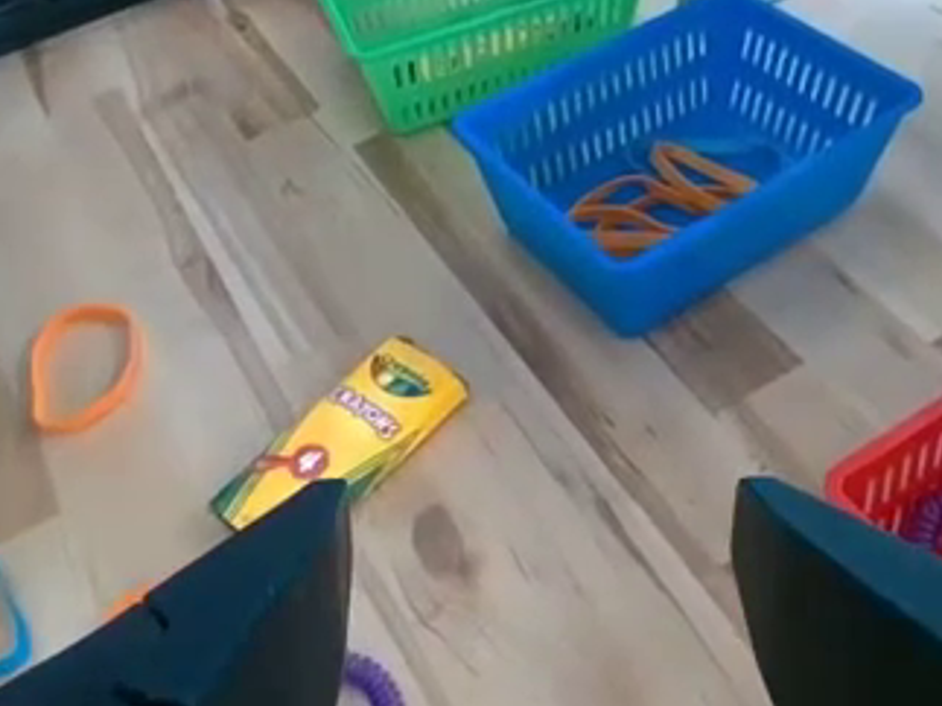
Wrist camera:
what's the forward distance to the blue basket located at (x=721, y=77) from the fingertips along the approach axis 36.2 cm.
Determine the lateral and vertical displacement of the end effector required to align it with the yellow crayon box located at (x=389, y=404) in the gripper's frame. Left: 4.1 cm, then down: 8.8 cm.
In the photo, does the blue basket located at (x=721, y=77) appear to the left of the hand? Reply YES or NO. NO.
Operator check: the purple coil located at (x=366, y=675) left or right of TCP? Left.
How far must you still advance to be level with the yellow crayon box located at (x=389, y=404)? 22.8 cm.
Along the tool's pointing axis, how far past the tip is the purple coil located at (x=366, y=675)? 14.6 cm.
